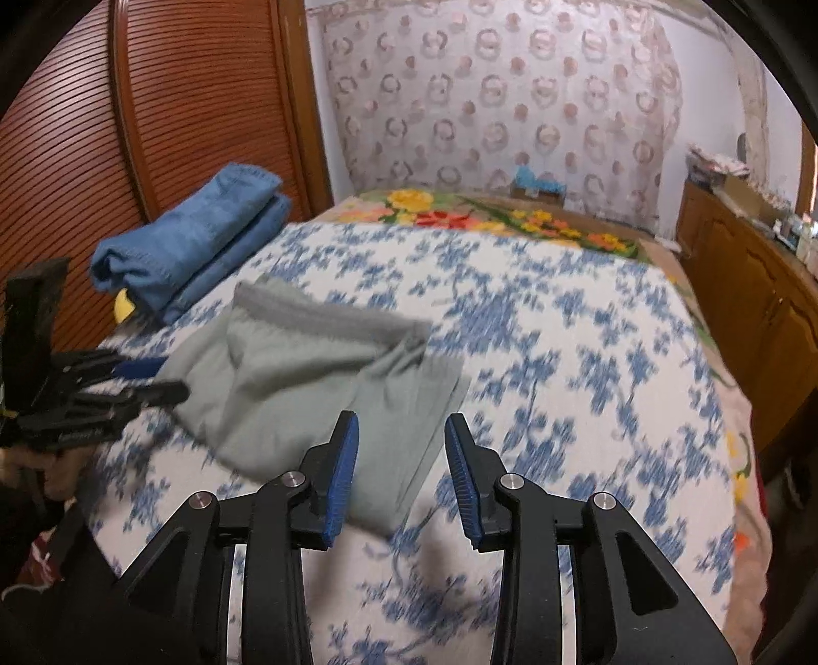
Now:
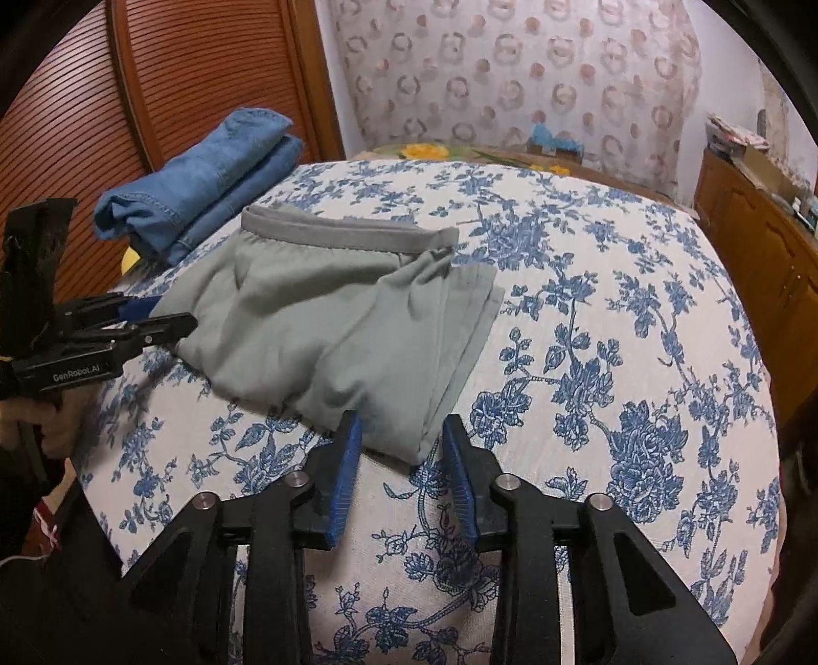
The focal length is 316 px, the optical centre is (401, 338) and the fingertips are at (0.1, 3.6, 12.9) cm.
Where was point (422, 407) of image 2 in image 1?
[394, 489]
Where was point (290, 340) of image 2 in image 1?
[284, 427]
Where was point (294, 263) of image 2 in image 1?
[284, 350]
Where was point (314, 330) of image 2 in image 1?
[304, 419]
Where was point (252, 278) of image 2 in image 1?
[247, 364]
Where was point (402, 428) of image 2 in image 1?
[378, 506]
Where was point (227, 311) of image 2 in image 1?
[226, 393]
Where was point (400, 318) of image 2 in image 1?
[377, 409]
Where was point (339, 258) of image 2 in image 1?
[324, 348]
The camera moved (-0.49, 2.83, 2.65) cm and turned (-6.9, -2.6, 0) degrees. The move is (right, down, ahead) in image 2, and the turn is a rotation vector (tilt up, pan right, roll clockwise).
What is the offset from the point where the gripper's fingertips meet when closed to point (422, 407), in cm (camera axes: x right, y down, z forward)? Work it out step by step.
Same point in image 1: (394, 489)
Lens distortion: too large to triangulate
Depth ≈ 12.0 cm
Right of the camera = (x - centre x) * depth / focal length = (422 - 401) * 12.0 / 316 = 0.8 cm
Down from the camera = (y - centre y) * depth / focal length = (407 - 338) * 12.0 / 316 = 2.6 cm
Offset = (right, down, depth) - fingertips = (0.8, 2.6, 12.0) - (0.1, 3.6, 12.9) = (0.7, -1.0, -0.9) cm
Between the fingers? maybe
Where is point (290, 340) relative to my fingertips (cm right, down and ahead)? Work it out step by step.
Same point in image 1: (284, 427)
Lens distortion: too large to triangulate
Depth ≈ 14.7 cm
Right of the camera ≈ -5.4 cm
Down from the camera ≈ 0.1 cm
Offset = (right, down, depth) - fingertips = (-5.4, 0.1, 14.7) - (0.1, 3.6, 12.9) = (-5.5, -3.5, 1.8) cm
Between the fingers? no
